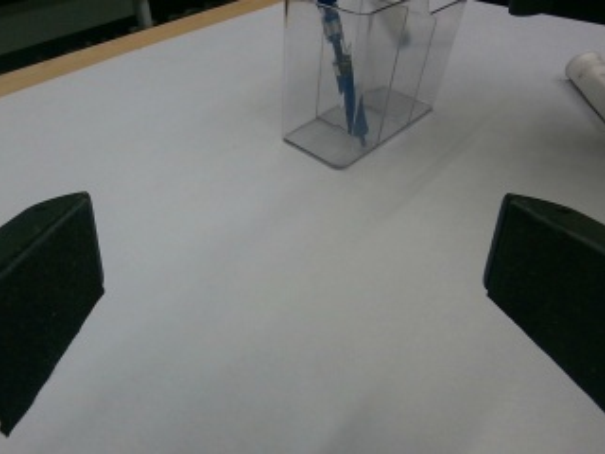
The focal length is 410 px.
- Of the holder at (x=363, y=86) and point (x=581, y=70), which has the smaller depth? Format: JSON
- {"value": "holder at (x=363, y=86)"}
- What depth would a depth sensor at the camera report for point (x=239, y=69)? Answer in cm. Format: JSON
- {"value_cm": 39.7}
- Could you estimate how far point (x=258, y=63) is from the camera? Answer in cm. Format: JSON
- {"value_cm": 40.8}
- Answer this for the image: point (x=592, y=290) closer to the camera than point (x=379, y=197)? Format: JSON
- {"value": true}
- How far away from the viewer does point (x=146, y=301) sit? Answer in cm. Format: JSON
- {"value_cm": 20.1}
